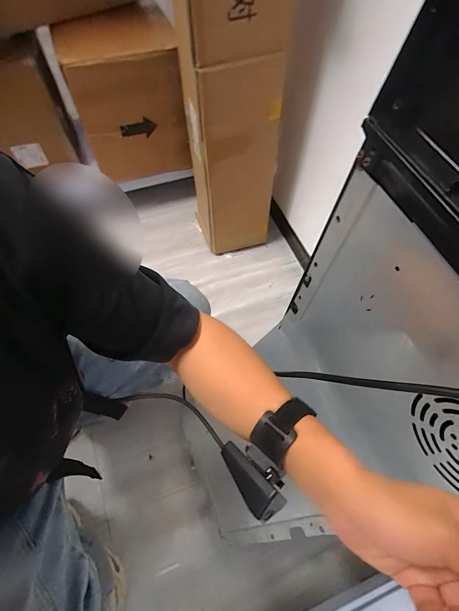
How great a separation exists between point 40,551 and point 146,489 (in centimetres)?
39.3

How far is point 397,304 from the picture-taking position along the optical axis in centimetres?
37.3

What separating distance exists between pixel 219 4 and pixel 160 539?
108.4cm

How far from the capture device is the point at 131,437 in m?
0.773

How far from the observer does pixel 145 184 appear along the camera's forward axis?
42.63 inches

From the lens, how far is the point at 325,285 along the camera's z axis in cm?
40.6

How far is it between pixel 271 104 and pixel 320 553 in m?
1.020

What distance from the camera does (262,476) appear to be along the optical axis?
260 mm

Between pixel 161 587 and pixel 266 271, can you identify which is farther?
pixel 266 271

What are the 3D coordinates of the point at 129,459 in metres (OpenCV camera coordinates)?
(-0.252, 0.391, 0.739)

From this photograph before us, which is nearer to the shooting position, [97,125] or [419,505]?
[419,505]

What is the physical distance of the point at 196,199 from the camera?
1.139 meters

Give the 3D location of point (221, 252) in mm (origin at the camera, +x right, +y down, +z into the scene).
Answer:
(-28, -184, 1074)

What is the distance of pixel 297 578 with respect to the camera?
2.130 ft

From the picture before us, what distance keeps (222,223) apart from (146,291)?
2.580ft

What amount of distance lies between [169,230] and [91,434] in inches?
27.83

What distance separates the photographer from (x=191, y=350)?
1.016 feet

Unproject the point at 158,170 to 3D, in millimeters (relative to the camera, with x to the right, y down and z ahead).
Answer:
(-232, -439, 1008)

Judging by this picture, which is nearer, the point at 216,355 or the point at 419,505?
the point at 419,505

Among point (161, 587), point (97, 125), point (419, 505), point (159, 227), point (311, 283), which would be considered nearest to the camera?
point (419, 505)

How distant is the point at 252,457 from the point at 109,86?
97.5 centimetres

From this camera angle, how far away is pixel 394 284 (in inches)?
13.99

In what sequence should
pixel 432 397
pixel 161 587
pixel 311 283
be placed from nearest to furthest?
pixel 432 397
pixel 311 283
pixel 161 587
